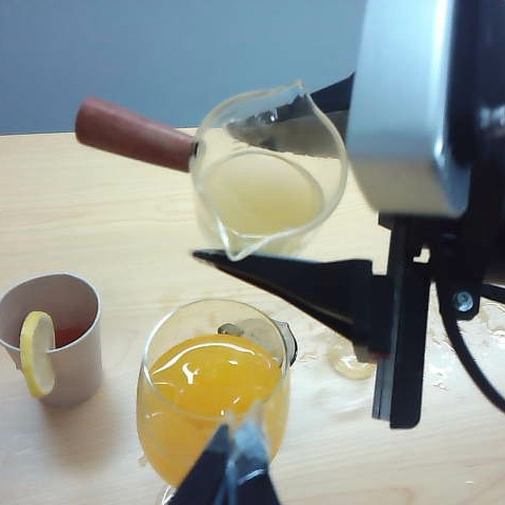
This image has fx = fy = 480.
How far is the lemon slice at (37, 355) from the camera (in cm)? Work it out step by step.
Actual span: about 5.5 cm
Endpoints: (36, 311), (38, 398)
Apparent span = sqrt((38 - 36)^2 + (398 - 311)^2) = 87 px
Distance = focal length * actual span / apparent span = 480 * 5.5 / 87 = 30.3 cm
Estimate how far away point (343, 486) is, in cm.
37.3
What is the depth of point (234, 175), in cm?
17.9
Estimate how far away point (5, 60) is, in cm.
149.0
